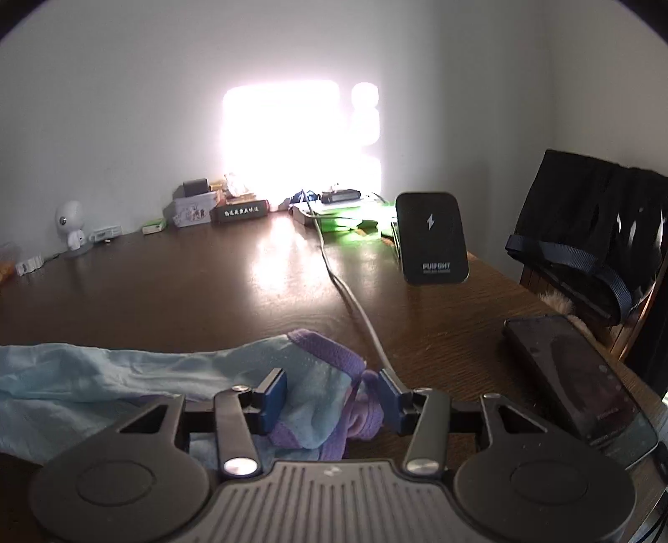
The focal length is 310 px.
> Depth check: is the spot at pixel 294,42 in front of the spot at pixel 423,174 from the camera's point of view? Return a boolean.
True
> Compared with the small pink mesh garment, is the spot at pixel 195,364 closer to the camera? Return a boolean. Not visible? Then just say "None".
None
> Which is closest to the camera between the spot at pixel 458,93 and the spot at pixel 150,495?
The spot at pixel 150,495.
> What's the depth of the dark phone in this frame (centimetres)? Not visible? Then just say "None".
15.1 cm.
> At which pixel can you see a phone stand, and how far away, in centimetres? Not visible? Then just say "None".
432,238, 25.8 cm
